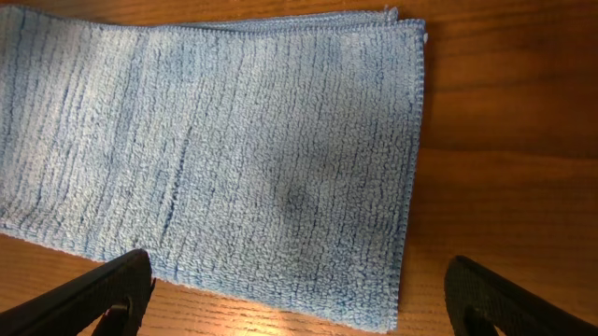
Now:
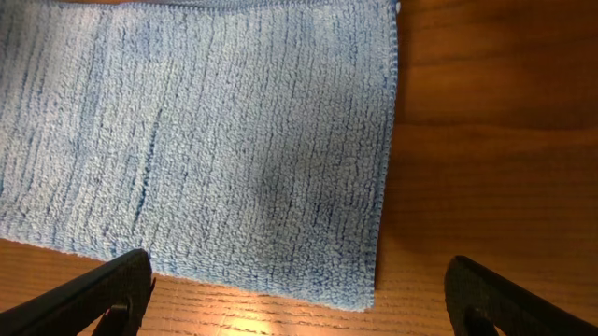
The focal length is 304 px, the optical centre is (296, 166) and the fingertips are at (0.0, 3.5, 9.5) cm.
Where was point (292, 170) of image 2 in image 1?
[317, 190]
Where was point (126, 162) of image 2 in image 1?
[156, 177]
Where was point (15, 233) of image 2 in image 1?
[50, 241]
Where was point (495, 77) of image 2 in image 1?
[521, 105]
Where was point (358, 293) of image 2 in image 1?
[381, 315]
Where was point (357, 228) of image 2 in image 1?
[381, 250]
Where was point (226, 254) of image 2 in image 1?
[251, 270]
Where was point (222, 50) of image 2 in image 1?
[252, 72]
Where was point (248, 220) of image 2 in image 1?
[272, 238]
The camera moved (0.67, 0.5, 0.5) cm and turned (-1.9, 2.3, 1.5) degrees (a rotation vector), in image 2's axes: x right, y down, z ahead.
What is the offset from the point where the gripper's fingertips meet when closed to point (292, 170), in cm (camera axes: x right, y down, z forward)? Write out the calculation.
In image 1: (317, 190)
Lens distortion: small
Corrected for the turn = (317, 190) rotated by (1.9, -2.3, -1.5) degrees = (305, 179)
Disparity in x = 305 - 292 = 13 px
Pixels from centre = 305 - 296 = 9 px
Depth = (focal length * move right - pixels from centre * move ahead) / disparity = (304 * 0.67 - 9 * 0.5) / 13 = (203.68 - 4.5) / 13 = 199.18 / 13 = 15.3 cm
Right of the camera = (x - centre x) * depth / focal length = (292 - 296) * 15.3 / 304 = -0.2 cm
Down from the camera = (y - centre y) * depth / focal length = (170 - 166) * 15.3 / 304 = 0.2 cm
From the fingertips = (right, down, depth) - fingertips = (-0.2, 0.2, 15.3) - (0.0, 3.5, 9.5) = (-0.2, -3.3, 5.8) cm
If I closed now, would that point be between the fingertips? no
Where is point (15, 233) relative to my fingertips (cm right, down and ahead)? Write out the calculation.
In image 1: (50, 241)
Lens distortion: small
Corrected for the turn = (50, 241) rotated by (1.9, -2.3, -1.5) degrees = (33, 239)
Disparity in x = 33 - 15 = 18 px
Pixels from centre = 33 - 296 = -263 px
Depth = (focal length * move right - pixels from centre * move ahead) / disparity = (304 * 0.67 - (-263) * 0.5) / 18 = (203.68 - (-131.5)) / 18 = 335.18 / 18 = 18.6 cm
Right of the camera: about -17.4 cm
Down from the camera: about 4.2 cm
From the fingertips = (right, down, depth) - fingertips = (-17.4, 4.2, 18.6) - (0.0, 3.5, 9.5) = (-17.4, 0.7, 9.1) cm
If I closed now, would that point be between the fingertips? no
